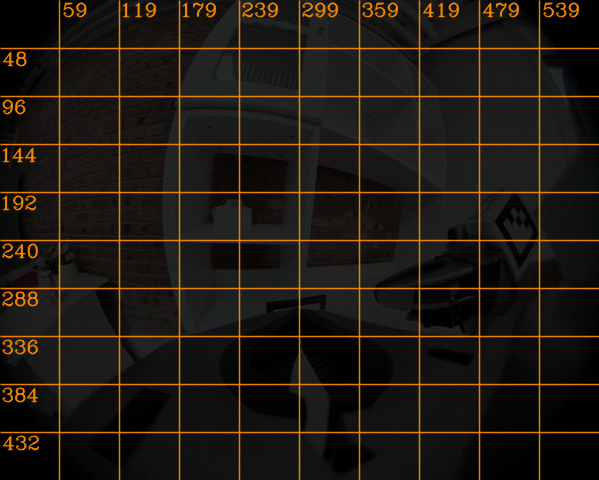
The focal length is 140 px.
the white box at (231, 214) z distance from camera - 350mm.
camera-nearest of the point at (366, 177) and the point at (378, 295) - The point at (378, 295).
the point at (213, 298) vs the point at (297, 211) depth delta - 64mm.
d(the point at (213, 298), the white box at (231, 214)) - 288mm.
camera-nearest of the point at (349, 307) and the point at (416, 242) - The point at (349, 307).
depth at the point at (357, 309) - 454mm.
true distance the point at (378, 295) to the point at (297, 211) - 261mm.
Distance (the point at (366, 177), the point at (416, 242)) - 456mm.
